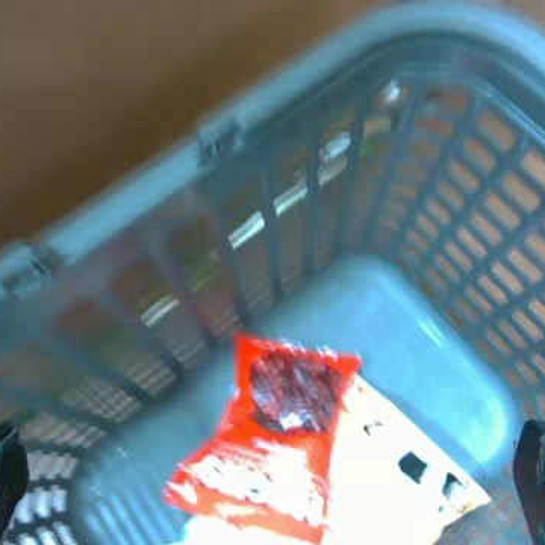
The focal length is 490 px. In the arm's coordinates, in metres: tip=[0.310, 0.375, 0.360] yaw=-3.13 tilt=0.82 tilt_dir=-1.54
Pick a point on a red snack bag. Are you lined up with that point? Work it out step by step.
Red snack bag: pixel (250, 482)
Spot straight below the gripper: (274, 458)
Gap right in the picture ≈ -0.017 m
Gap up in the picture ≈ -0.017 m
Picture right, in the arm's axes = (cos(yaw), sin(yaw)) = (cos(-3.13), sin(-3.13)) = (-1.000, -0.012)
Picture up, in the arm's axes = (-sin(yaw), cos(yaw)) = (0.012, -1.000)
Move = gap right × picture right + gap up × picture up = -0.017 × (-1.000, -0.012) + (-0.017) × (0.012, -1.000) = (0.017, 0.017) m
New position = tip + move = (0.310, 0.375) + (0.017, 0.017) = (0.327, 0.392) m
Length of the move = √(0.017² + 0.017²) = 0.024 m
Lined up (within 0.02 m)? 0.024 ≥ 0.02, so no
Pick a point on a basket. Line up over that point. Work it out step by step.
Basket: pixel (432, 211)
Spot straight below the gripper: (274, 458)
Gap right in the picture ≈ 0.116 m
Gap up in the picture ≈ 0.174 m
Picture right, in the arm's axes = (cos(yaw), sin(yaw)) = (cos(-3.13), sin(-3.13)) = (-1.000, -0.012)
Picture up, in the arm's axes = (-sin(yaw), cos(yaw)) = (0.012, -1.000)
Move = gap right × picture right + gap up × picture up = 0.116 × (-1.000, -0.012) + 0.174 × (0.012, -1.000) = (-0.114, -0.175) m
New position = tip + move = (0.310, 0.375) + (-0.114, -0.175) = (0.196, 0.200) m
Length of the move = √((-0.114)² + (-0.175)²) = 0.209 m
Lined up already (within 0.02 m)? 0.209 ≥ 0.02, so no
